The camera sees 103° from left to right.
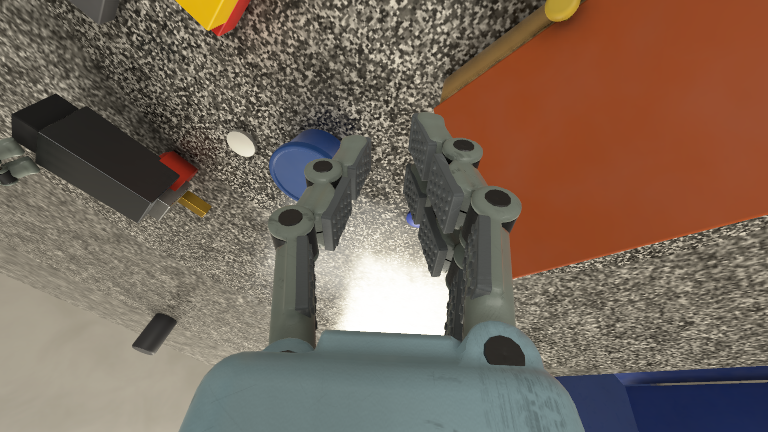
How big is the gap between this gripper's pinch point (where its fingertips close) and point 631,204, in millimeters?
165

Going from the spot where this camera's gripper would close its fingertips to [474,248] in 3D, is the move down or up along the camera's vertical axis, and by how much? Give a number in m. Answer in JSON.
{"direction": "down", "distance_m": 0.033}

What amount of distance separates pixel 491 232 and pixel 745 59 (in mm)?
200

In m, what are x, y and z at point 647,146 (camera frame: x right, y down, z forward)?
(0.162, -0.043, 0.190)

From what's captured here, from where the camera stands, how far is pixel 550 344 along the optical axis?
64.9 centimetres

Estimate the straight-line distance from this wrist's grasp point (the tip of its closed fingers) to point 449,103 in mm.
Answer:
153

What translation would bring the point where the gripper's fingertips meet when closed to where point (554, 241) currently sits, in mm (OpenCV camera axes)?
(122, 43, 81)

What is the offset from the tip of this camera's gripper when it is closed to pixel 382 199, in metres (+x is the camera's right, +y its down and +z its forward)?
(-0.005, 0.000, 0.307)

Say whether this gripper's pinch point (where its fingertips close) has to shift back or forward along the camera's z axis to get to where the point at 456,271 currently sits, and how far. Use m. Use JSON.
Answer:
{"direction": "back", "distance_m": 0.032}

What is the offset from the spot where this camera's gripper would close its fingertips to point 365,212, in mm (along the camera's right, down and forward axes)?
(-31, 19, 335)

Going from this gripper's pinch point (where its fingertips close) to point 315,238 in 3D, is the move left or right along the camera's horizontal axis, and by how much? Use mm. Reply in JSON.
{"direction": "left", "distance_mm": 26}

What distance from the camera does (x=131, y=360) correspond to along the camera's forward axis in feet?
8.812

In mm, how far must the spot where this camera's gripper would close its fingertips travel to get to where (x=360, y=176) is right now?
17

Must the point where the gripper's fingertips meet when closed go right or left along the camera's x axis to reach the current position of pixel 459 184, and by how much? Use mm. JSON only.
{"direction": "right", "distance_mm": 22}

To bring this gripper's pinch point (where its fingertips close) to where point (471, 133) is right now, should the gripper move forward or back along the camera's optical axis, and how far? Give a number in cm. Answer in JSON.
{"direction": "forward", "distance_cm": 11.3}

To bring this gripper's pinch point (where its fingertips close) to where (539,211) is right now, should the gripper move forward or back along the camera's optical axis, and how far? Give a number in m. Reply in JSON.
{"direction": "forward", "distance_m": 0.086}

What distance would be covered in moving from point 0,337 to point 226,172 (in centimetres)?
322.0

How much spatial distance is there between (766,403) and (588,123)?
1.518 metres

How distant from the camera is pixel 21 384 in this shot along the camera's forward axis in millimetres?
2221

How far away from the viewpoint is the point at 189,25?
0.328 meters
